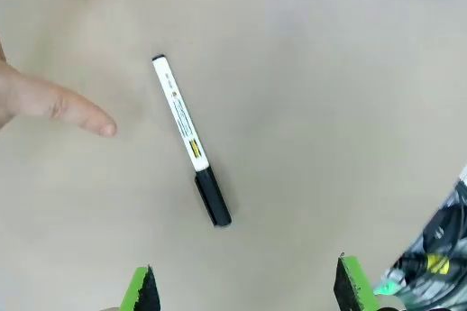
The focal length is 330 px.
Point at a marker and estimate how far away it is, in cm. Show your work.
Location: (205, 179)
Opposite edges: (156, 57), (223, 225)
Span in the image = √((223 − 156)² + (225 − 57)²) = 181 px
Actual span ≈ 13.8 cm
Distance = focal length × actual span / span in the image = 330 × 13.8 / 181 = 25.2 cm
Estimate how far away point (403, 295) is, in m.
0.423
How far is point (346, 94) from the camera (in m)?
0.225
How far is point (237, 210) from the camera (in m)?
0.261
